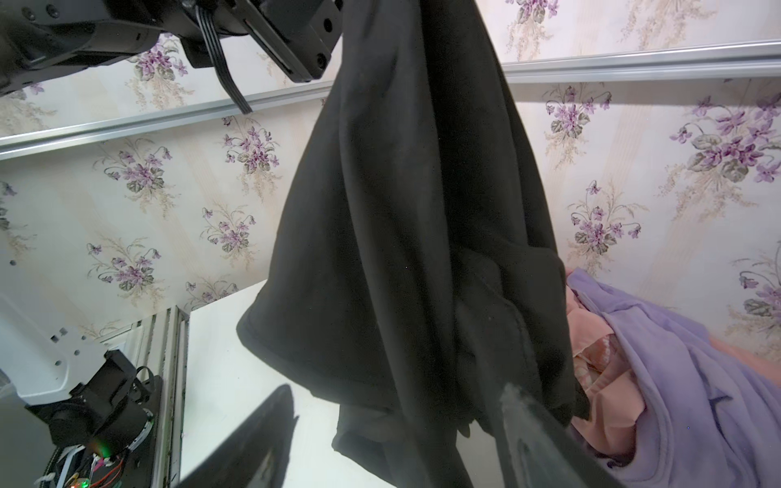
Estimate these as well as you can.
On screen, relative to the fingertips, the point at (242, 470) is lower.
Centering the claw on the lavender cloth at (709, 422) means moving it 13.1 in right and 8.0 in down.
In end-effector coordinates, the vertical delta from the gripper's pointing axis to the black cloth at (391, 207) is 1.9 in up.
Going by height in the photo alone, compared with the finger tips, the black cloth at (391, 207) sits higher.
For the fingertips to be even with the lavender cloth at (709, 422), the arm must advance 4.4 in.
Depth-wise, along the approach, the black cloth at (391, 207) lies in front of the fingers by 1.8 in.
